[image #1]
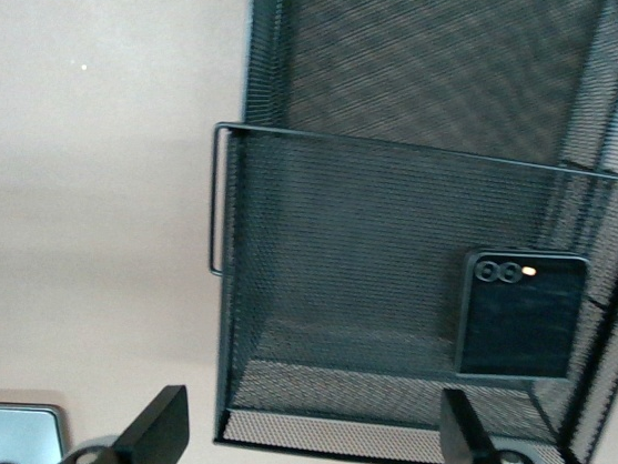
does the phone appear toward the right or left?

Right.

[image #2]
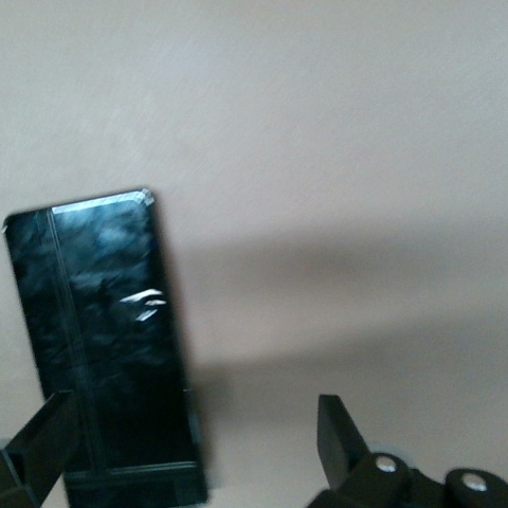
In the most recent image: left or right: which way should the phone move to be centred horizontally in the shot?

Right.

